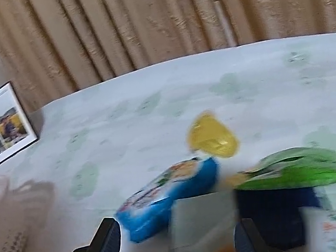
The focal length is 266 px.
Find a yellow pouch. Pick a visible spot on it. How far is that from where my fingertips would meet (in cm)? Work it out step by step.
Where the fingertips would meet: pixel (178, 229), depth: about 12.9 cm
Yellow pouch: pixel (212, 136), depth: about 25.1 cm
Forward = object depth - fingertip depth = 25.1 - 12.9 = 12.2 cm
Right of the fingertips: about 3.4 cm
Down from the fingertips: about -5.5 cm
Total distance = sqrt(forward^2 + right^2 + down^2) = sqrt(12.2^2 + 3.4^2 + (-5.5)^2) = 13.8 cm
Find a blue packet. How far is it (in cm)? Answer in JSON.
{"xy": [164, 203], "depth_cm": 20.3}
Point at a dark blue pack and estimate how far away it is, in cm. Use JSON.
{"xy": [272, 212], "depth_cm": 16.4}
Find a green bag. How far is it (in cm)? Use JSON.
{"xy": [299, 169], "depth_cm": 14.6}
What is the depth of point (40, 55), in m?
0.948
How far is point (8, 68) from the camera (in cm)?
105.2
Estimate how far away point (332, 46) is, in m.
0.332
